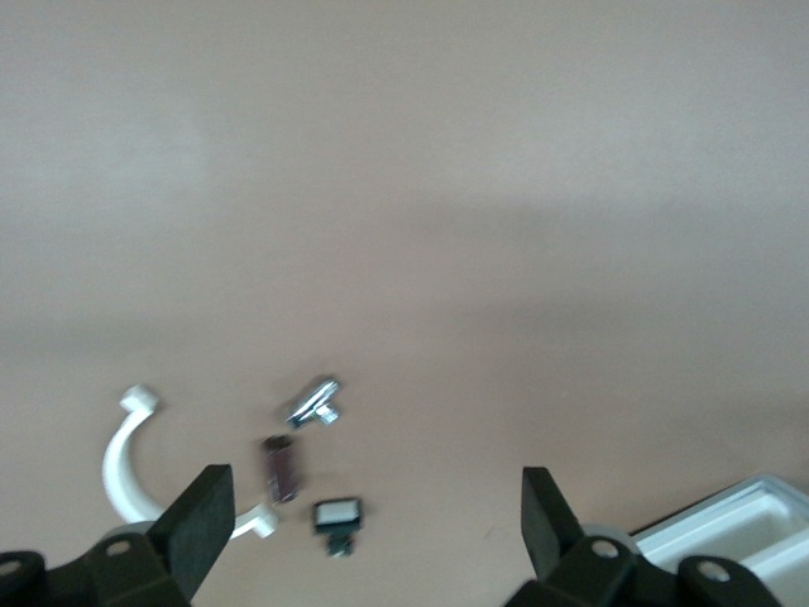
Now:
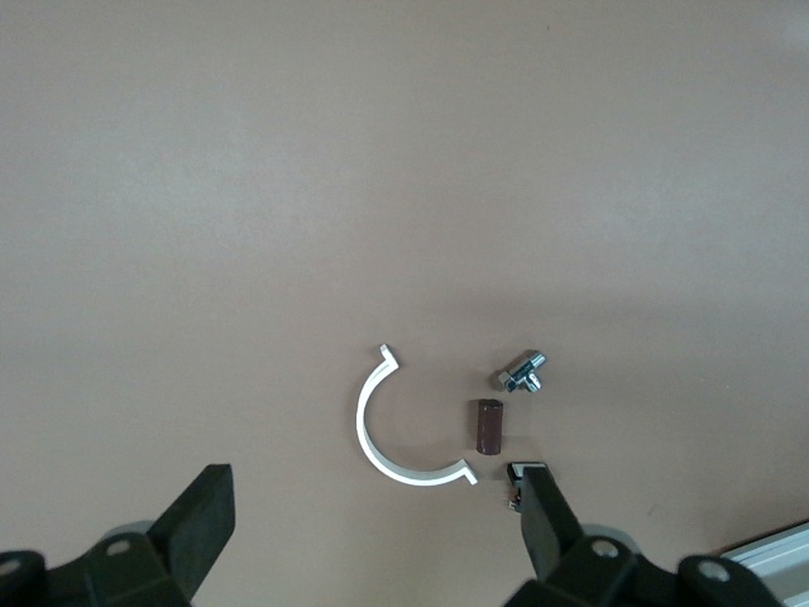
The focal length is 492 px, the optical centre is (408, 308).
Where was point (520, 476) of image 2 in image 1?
[320, 521]
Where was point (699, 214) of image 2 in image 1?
[516, 197]
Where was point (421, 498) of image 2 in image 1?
hidden
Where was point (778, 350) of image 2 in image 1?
[619, 350]
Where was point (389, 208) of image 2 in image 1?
[111, 216]
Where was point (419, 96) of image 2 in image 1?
[124, 64]
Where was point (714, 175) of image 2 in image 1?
[531, 148]
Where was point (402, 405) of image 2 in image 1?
[173, 452]
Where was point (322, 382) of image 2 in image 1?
[65, 436]
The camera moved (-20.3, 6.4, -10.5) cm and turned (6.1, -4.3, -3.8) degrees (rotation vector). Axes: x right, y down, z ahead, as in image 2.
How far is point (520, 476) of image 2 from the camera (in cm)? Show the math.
Match in image 1: (320, 521)
Lens distortion: small
Corrected for the turn = (320, 521) rotated by (-6.1, 4.3, 3.8) degrees = (338, 578)
Parallax in x = 338 − 520 = -182 px
Pixels from centre = 338 − 408 = -70 px
Depth = (focal length × move right − pixels from centre × move ahead) / parallax = (492 × (-20.3) − (-70) × (-10.5)) / (-182) = (-9987.6 − 735) / (-182) = -10722.6 / (-182) = 58.9 cm
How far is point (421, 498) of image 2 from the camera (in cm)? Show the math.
Match in image 1: hidden, so can't triangulate
Depth ≈ 61.0 cm
